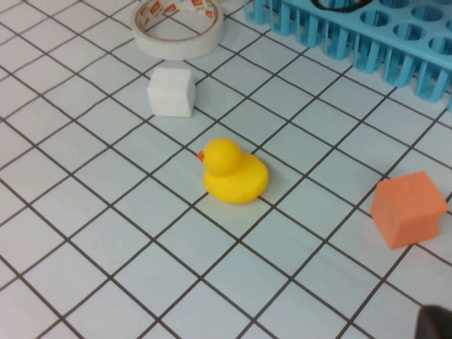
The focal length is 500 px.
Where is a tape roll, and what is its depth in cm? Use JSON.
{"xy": [195, 47], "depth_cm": 48.3}
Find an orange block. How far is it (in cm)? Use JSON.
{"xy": [408, 205], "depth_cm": 33.3}
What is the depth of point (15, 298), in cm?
33.8
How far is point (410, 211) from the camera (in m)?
0.330
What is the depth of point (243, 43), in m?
0.500
